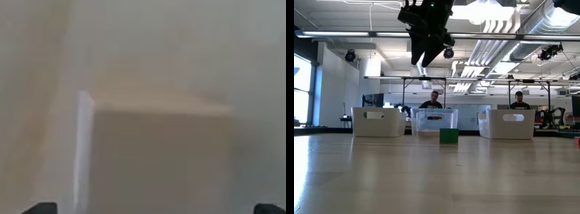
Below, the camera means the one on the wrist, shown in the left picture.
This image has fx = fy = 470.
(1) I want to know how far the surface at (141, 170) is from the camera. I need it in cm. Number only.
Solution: 11.4
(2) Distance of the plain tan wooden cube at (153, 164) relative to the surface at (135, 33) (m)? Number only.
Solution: 0.034
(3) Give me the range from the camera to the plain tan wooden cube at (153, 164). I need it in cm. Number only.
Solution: 11.5
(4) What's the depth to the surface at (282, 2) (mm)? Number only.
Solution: 132
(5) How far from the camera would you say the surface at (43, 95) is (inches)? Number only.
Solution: 4.7
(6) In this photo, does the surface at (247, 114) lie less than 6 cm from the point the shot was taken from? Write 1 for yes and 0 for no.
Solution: 0
